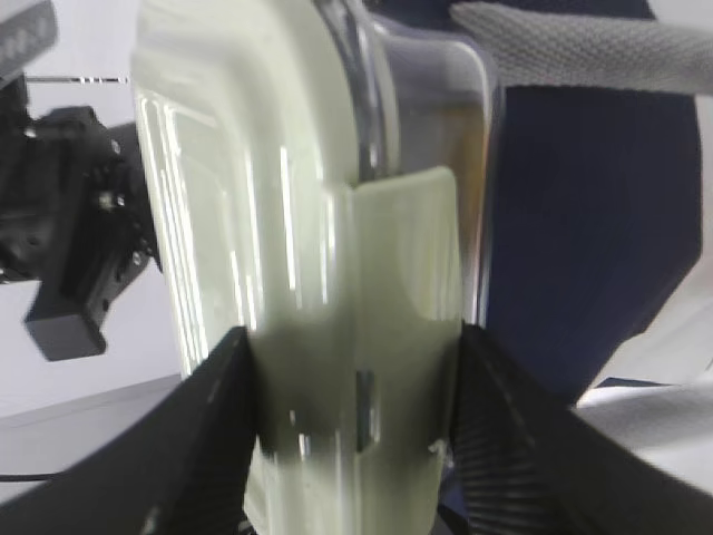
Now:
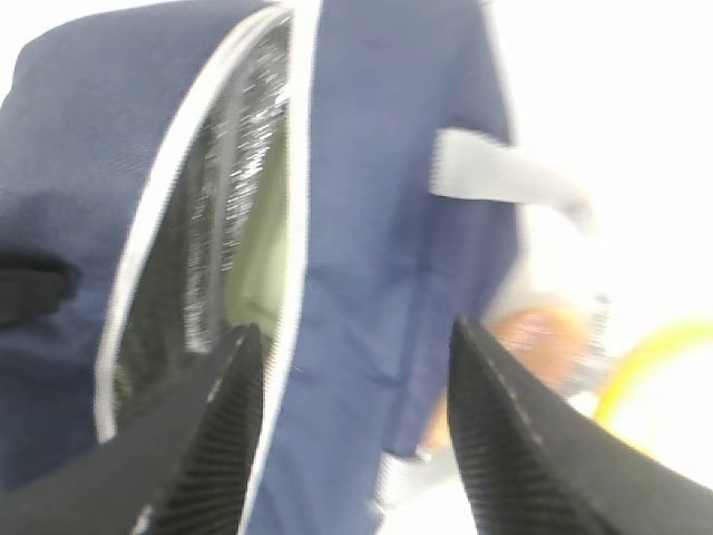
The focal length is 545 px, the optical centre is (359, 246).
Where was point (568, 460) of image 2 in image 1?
on the gripper
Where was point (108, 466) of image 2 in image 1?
on the gripper
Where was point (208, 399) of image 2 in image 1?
on the gripper
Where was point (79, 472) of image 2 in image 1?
on the gripper
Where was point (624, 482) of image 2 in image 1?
on the gripper
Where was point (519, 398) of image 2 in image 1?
on the gripper
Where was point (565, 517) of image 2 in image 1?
on the gripper
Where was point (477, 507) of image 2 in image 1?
on the gripper
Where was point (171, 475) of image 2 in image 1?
on the gripper
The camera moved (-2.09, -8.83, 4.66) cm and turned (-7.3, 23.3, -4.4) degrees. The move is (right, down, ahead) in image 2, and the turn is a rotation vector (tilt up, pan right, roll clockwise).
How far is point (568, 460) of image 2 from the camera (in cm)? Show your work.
Match in image 1: it moves with the camera, so can't triangulate
Depth ≈ 7.0 cm
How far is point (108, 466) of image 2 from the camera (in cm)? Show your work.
Match in image 1: it moves with the camera, so can't triangulate
Depth ≈ 6.9 cm
